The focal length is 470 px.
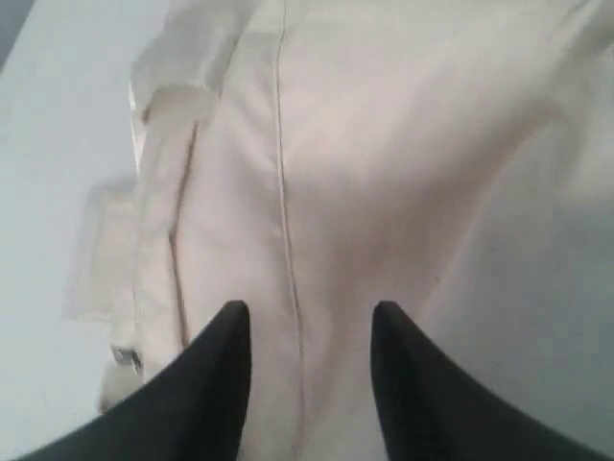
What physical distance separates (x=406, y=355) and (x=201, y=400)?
0.038m

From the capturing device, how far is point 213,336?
3.74 inches

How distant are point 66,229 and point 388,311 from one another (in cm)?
40.7

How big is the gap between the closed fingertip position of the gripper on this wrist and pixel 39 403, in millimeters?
362

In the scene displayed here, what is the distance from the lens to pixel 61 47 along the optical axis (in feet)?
1.738

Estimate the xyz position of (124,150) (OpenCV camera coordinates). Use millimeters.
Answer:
(-173, -57, 455)

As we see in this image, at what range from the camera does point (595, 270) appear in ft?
0.725

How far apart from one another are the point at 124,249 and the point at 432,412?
365 millimetres

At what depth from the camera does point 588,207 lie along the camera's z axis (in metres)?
0.224

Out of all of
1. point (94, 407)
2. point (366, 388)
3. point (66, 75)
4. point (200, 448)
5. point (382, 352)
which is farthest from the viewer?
point (66, 75)

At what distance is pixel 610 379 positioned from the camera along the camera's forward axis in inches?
8.38

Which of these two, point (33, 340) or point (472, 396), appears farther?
point (33, 340)

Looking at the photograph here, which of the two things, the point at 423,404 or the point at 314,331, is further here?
the point at 314,331

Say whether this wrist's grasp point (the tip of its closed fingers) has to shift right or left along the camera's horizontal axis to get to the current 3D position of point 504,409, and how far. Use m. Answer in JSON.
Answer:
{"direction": "right", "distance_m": 0.029}

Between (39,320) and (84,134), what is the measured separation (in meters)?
0.183

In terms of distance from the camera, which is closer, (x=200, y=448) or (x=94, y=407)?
(x=200, y=448)

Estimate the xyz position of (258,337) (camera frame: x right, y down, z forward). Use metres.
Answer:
(-0.026, 0.072, 0.266)

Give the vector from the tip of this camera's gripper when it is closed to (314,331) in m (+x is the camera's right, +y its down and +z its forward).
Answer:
(0.003, 0.036, 0.141)

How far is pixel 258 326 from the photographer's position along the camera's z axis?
0.268m

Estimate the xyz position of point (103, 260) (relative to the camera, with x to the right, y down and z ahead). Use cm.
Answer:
(-17.1, 4.4, 40.3)

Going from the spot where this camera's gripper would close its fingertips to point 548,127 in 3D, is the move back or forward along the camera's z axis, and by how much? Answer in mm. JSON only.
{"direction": "forward", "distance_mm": 126}

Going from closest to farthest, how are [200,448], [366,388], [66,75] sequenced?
[200,448]
[366,388]
[66,75]

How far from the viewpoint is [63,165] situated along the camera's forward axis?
18.52 inches

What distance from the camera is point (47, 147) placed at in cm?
48.5

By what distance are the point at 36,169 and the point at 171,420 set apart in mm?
484

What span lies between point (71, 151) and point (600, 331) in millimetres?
462

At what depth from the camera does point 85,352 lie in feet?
1.269
